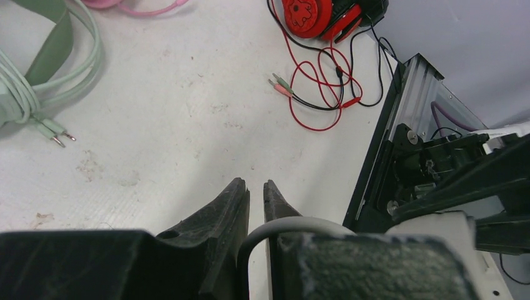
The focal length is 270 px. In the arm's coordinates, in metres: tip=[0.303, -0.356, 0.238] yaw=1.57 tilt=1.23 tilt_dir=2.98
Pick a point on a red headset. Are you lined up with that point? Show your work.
Red headset: at (324, 19)
Going straight down, the gripper lands at: (187, 214)
Gap right in the picture ≈ 0.178 m
Gap up in the picture ≈ 0.316 m
Picture right, in the arm's axes = (cos(yaw), sin(yaw)) = (cos(1.57), sin(1.57)) = (0.001, 1.000)
Picture up, in the arm's axes = (-sin(yaw), cos(yaw)) = (-1.000, 0.001)
Move = gap right × picture right + gap up × picture up = 0.178 × (0.001, 1.000) + 0.316 × (-1.000, 0.001) = (-0.316, 0.178) m
Target = tip + move = (0.303, -0.356) + (-0.316, 0.178) = (-0.013, -0.178) m
Distance to move = √((-0.316)² + 0.178²) = 0.363 m
Lined up (within 0.02 m)? 0.363 ≥ 0.02, so no
